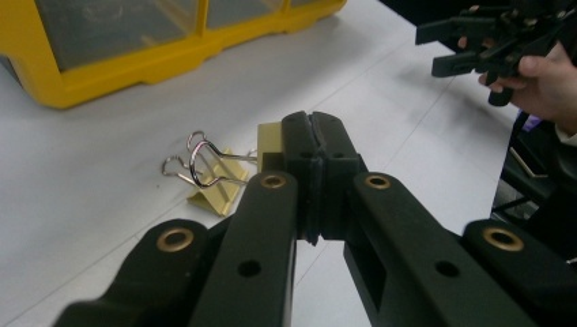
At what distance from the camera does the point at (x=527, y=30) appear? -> The depth is 31.5 cm.
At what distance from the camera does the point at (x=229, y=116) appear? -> The depth is 25.4 cm.
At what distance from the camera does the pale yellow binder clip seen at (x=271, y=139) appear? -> The depth is 11.7 cm.
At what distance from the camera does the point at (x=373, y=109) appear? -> The depth is 33.6 cm.
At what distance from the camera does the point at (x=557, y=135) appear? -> The depth is 37.3 cm.
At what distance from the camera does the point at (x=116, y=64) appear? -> The depth is 21.4 cm.
